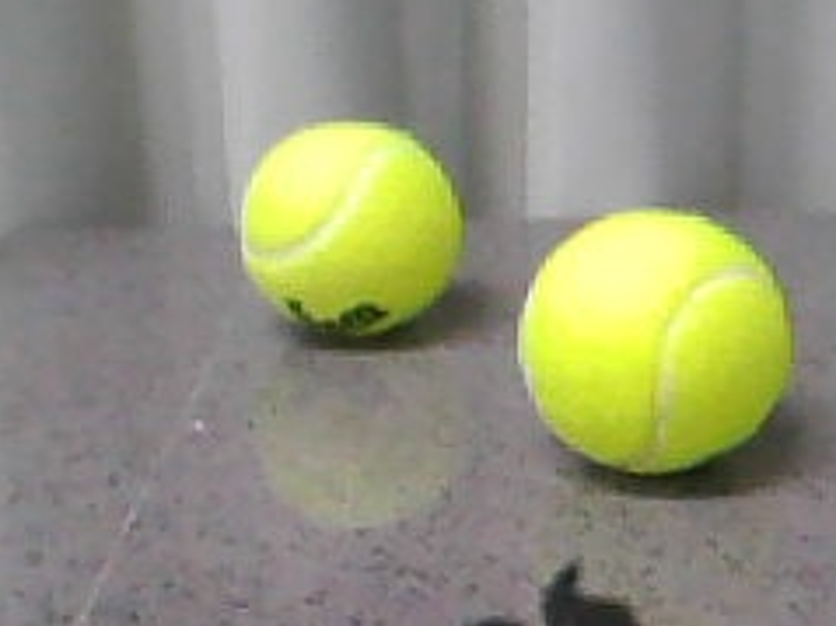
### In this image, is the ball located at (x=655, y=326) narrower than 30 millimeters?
No

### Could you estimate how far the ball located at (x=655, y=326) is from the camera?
It's about 405 millimeters away.

